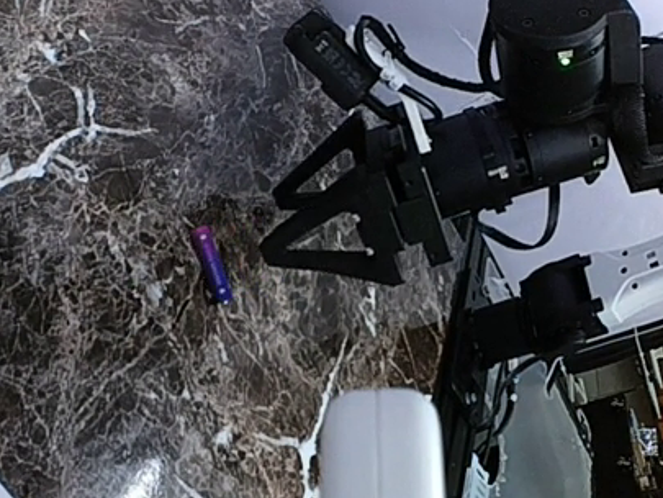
I need to know if the surface at (121, 323) is closer than 15 centimetres to the camera.
=> Nope.
What is the depth value of the surface at (341, 144)?
=> ~35 centimetres.
Is the surface at (655, 156) farther from the camera than the surface at (518, 351)?
=> Nope.
How far does the camera sit from the surface at (252, 315)?
=> ~33 centimetres.
Estimate the camera's range to the surface at (514, 153).
=> ~30 centimetres.
